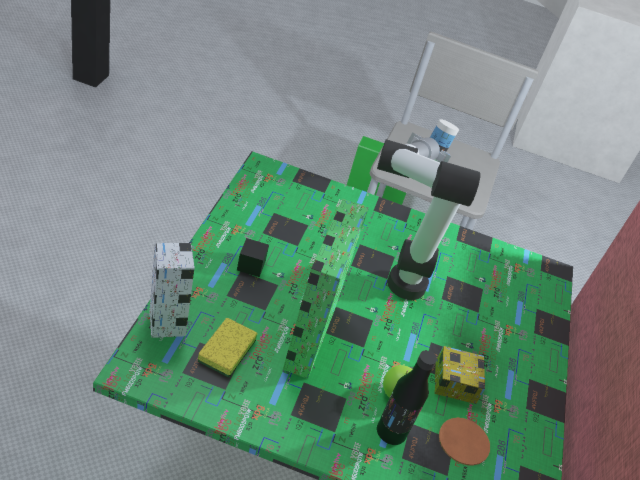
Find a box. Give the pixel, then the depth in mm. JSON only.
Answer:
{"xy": [459, 375], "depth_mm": 1480}

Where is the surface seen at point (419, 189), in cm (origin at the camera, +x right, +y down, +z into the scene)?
(35.7, -18.1, 266.3)

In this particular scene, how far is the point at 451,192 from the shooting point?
4.566 feet

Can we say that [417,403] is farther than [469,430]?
No

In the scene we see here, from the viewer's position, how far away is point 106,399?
2313mm

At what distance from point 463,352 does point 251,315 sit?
1.461 feet

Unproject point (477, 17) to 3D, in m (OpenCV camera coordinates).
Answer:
(1.054, -1.489, 4.968)

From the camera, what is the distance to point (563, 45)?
3.477 metres

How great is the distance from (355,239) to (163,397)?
18.01 inches

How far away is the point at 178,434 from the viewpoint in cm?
227.7

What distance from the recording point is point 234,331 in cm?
147.9

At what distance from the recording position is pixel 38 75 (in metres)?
3.472

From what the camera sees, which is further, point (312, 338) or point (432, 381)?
point (432, 381)

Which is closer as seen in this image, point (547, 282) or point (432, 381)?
point (432, 381)

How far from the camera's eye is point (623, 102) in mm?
3561

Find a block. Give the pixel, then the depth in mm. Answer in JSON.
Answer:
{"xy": [252, 257], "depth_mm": 1601}

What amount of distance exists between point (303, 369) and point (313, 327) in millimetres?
126

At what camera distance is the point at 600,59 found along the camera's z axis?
3.467 metres

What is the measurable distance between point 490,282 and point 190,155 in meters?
1.849
